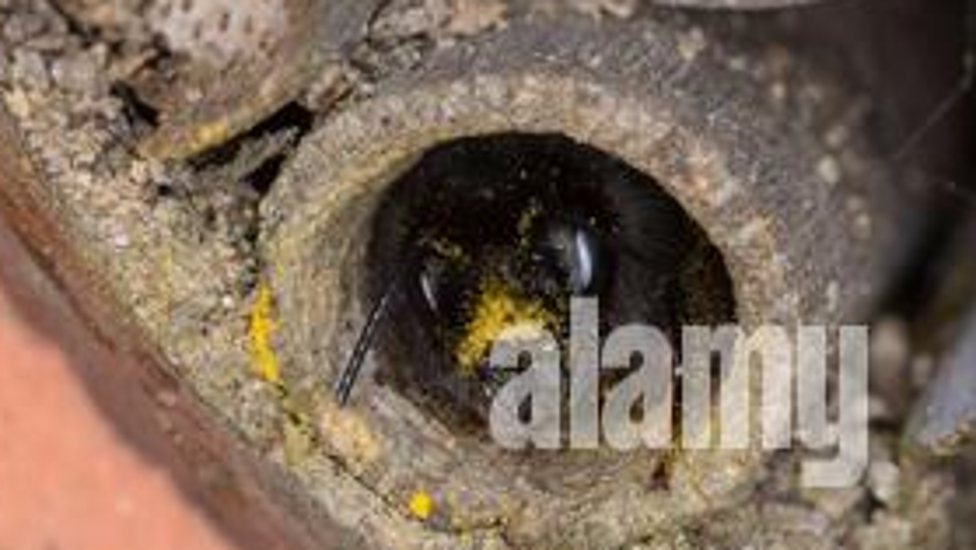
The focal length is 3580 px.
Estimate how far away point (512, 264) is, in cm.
6.2
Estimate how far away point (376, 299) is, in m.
0.062
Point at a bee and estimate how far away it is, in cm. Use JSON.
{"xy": [519, 264], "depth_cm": 6.2}
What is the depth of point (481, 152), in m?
0.063
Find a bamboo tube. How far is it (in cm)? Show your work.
Pixel: (634, 145)
Edges: (285, 383), (942, 61)
Span in the image = sqrt((942 - 285)^2 + (383 - 61)^2) = 732 px
Actual span ≈ 1.2 cm
Depth = focal length * actual span / span in the image = 3580 * 1.2 / 732 = 5.9 cm
